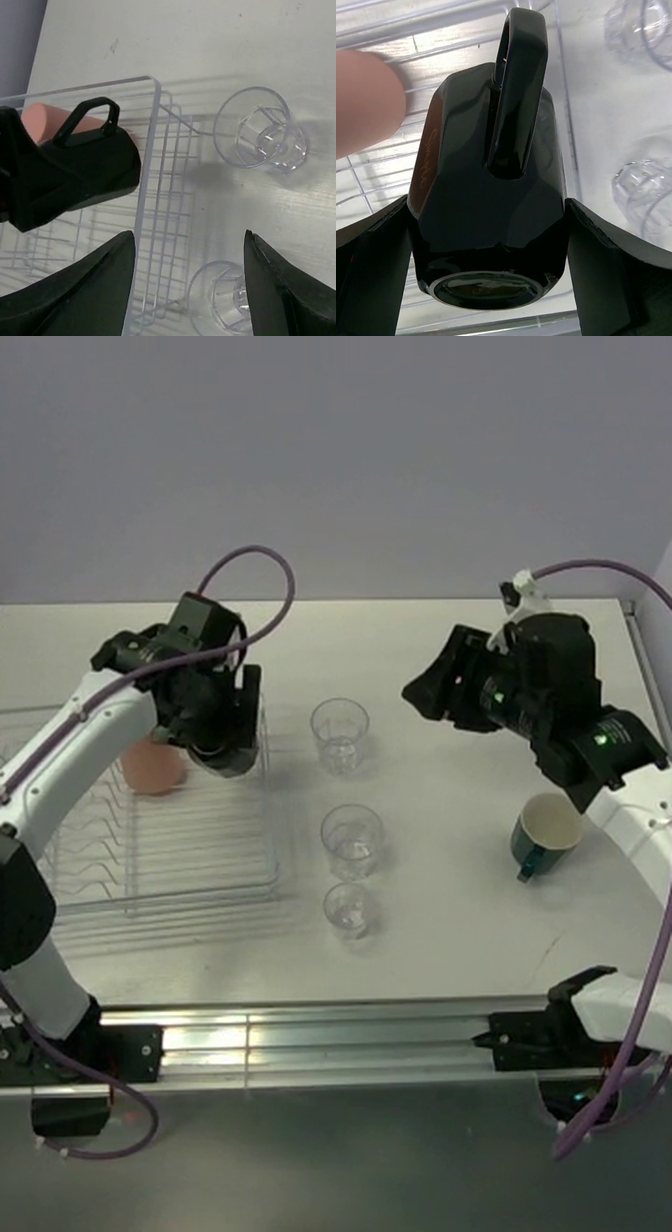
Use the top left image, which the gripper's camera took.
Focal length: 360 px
The depth of the tumblers at [220, 303] is 449 millimetres.
To line up with the tumblers at [220, 303], the gripper must shift right.
